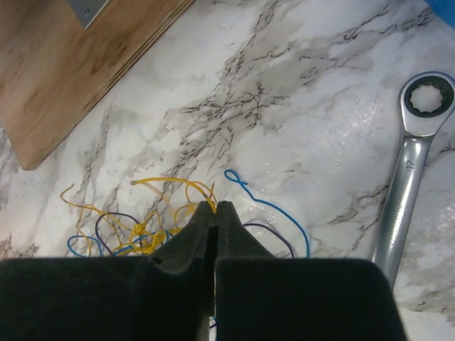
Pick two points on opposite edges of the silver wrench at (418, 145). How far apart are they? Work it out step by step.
Actual span ≈ 13.6 cm
Endpoints: (396, 276), (432, 72)
Apparent span = √((432 - 396)² + (276 - 72)²) = 207 px
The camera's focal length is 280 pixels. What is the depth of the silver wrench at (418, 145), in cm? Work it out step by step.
Depth = focal length × actual span / apparent span = 280 × 13.6 / 207 = 18.4 cm
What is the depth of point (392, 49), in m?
0.189
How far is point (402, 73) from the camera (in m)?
0.187
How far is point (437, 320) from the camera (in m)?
0.184
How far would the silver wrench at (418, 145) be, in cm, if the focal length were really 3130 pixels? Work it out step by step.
Depth = focal length × actual span / apparent span = 3130 × 13.6 / 207 = 205.6 cm
